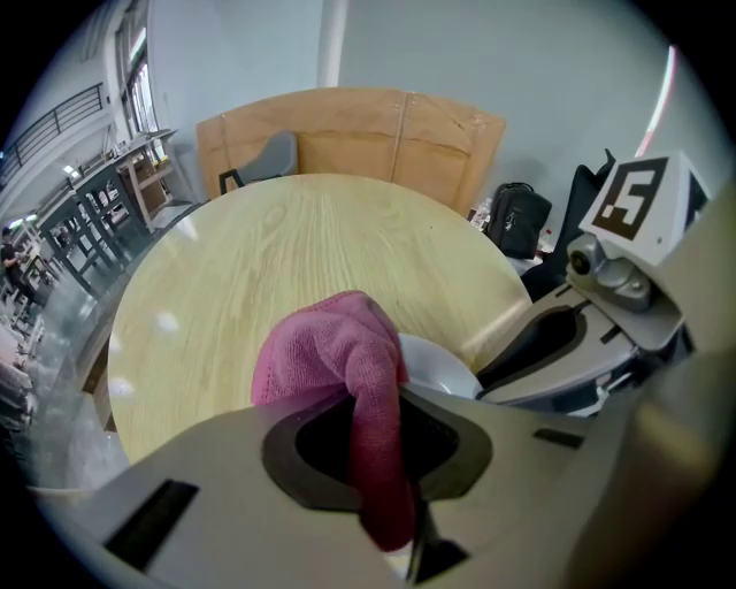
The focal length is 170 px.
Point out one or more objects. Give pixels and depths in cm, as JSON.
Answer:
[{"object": "pink cloth", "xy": [335, 346], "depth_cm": 9.1}]

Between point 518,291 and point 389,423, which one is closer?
point 389,423

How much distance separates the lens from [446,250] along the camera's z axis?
9.52 inches

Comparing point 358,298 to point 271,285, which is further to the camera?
point 271,285

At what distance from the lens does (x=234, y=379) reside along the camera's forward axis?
0.349 ft

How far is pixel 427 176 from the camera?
68.6cm

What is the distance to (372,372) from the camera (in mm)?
78

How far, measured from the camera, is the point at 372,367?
80mm

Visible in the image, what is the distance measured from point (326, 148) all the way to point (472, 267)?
3.127ft

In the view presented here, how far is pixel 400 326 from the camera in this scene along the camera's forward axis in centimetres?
15.6

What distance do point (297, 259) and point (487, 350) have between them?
0.744 feet

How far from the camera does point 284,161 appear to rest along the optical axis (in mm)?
749

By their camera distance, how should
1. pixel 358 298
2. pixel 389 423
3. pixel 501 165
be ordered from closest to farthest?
pixel 389 423 < pixel 358 298 < pixel 501 165

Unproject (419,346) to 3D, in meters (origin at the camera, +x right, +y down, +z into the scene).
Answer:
(0.040, 0.042, 0.134)

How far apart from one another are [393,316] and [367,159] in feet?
2.885

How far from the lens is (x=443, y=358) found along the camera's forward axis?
131mm

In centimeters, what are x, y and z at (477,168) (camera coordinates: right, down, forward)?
(46.3, -54.6, 57.6)

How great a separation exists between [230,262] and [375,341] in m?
0.199
